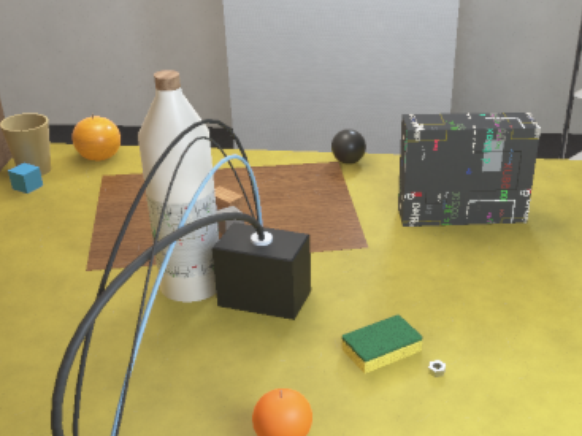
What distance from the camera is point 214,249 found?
1.101 m

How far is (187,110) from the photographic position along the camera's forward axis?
3.470 feet

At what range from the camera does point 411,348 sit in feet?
3.390

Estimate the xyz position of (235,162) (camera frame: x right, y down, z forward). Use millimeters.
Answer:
(-99, -101, 1539)

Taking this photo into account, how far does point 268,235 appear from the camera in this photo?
1.113 meters

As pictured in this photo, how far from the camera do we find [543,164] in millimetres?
1510

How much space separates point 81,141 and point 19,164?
0.352 ft

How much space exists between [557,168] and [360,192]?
1.259 feet

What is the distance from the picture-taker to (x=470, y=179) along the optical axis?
50.43 inches

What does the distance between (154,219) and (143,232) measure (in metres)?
0.222

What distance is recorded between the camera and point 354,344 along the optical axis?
40.43 inches

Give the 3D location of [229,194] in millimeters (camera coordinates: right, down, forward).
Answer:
(-100, -38, 1384)

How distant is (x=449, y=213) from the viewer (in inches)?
51.60

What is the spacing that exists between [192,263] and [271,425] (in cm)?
31.9

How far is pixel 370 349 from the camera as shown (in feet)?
3.338

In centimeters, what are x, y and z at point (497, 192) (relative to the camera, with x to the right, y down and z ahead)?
(33.0, -4.2, 129.3)
